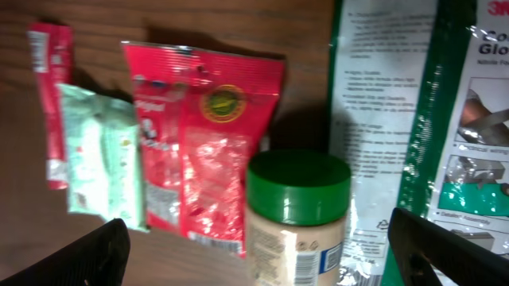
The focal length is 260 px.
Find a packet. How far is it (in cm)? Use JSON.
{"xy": [50, 36], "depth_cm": 21.0}
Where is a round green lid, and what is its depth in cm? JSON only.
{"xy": [297, 178], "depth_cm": 14.7}
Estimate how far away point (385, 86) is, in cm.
15.9
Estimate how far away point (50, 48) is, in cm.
21.1
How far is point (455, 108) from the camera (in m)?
0.151
